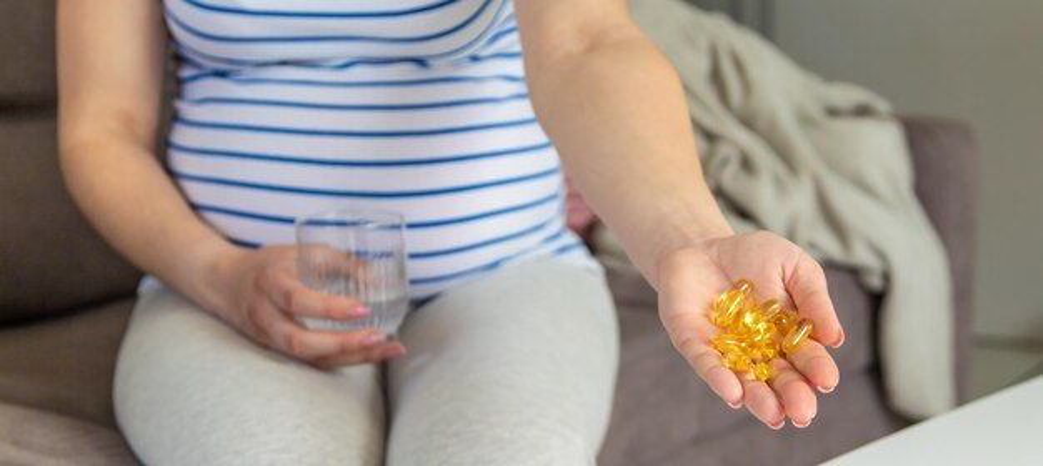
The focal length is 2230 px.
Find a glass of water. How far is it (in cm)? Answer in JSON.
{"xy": [355, 265], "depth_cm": 162.4}
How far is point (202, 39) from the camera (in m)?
1.766
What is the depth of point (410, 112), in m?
1.739
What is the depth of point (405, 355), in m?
1.659
